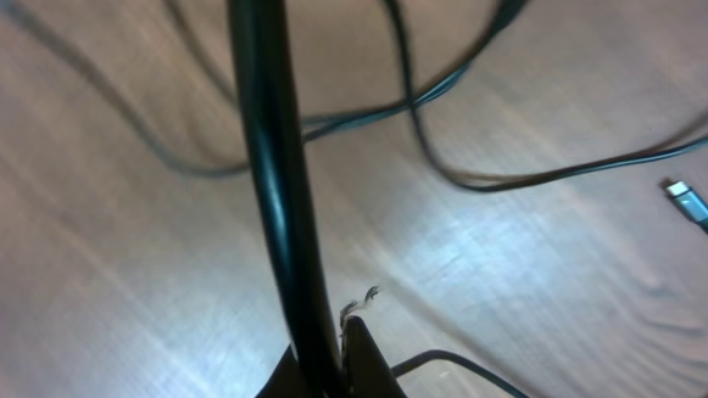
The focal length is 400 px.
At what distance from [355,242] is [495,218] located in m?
0.09

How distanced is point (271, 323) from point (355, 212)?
3.80 inches

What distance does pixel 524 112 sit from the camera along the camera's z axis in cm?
24.9

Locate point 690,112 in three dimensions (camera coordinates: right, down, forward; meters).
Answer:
(0.203, -0.052, 0.243)

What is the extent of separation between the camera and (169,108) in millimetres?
263

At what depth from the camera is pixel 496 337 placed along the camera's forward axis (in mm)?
262

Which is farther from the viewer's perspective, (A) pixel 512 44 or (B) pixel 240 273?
(B) pixel 240 273

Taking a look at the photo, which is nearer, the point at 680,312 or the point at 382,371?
the point at 382,371

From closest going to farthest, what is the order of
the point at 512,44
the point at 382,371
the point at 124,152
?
1. the point at 382,371
2. the point at 512,44
3. the point at 124,152

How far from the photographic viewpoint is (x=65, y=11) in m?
0.26

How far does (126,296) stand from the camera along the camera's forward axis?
277 mm

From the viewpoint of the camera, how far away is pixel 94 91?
265 mm

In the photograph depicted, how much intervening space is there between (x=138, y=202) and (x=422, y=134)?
199 millimetres

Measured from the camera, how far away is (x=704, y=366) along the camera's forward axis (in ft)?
0.84

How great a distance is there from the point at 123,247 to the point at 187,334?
0.08 m

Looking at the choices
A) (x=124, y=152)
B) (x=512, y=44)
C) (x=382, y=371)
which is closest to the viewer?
(x=382, y=371)

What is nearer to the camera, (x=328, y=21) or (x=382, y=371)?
(x=382, y=371)

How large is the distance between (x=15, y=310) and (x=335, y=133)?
27.2 cm

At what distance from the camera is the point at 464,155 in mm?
254

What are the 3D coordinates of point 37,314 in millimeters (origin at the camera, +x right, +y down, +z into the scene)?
(-234, 86, 282)

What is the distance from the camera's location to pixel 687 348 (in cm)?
25.6

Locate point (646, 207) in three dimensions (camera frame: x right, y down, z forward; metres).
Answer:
(0.182, 0.005, 0.250)

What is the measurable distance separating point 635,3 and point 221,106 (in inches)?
10.40
